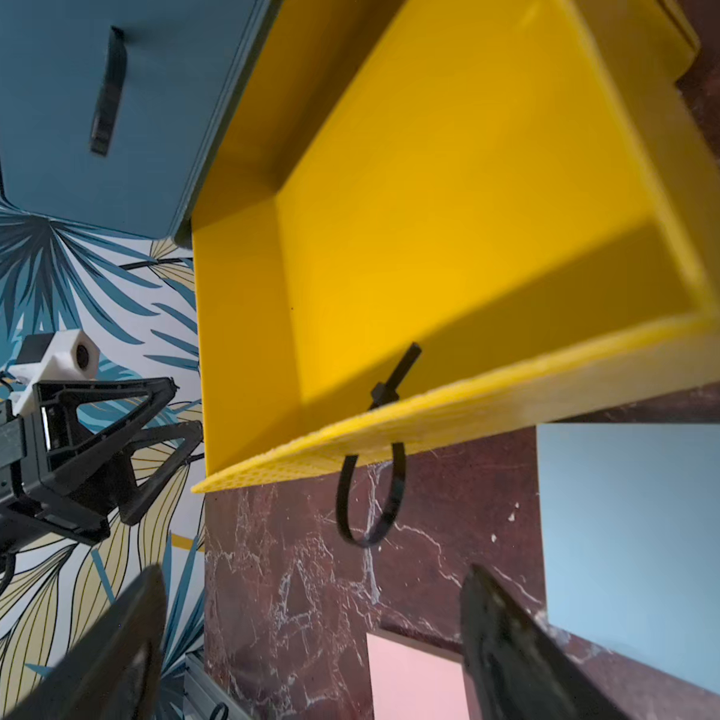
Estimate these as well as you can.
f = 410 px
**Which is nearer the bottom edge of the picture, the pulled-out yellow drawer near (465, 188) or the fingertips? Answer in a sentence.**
The fingertips are nearer the bottom of the picture than the pulled-out yellow drawer near (465, 188).

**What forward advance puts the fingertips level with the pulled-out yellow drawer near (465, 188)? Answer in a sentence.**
Only counting the approach direction, the pulled-out yellow drawer near (465, 188) is forward of the fingertip plane by 11.1 centimetres.

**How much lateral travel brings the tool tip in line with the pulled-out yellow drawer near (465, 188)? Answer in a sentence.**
The arm's lateral step to align the jaws with the pulled-out yellow drawer near (465, 188) is 6.1 centimetres to the right.

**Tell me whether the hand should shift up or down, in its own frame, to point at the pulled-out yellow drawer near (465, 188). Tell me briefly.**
It's up.

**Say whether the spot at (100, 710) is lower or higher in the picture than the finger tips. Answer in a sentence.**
In the picture, the spot at (100, 710) appears lower than the finger tips.

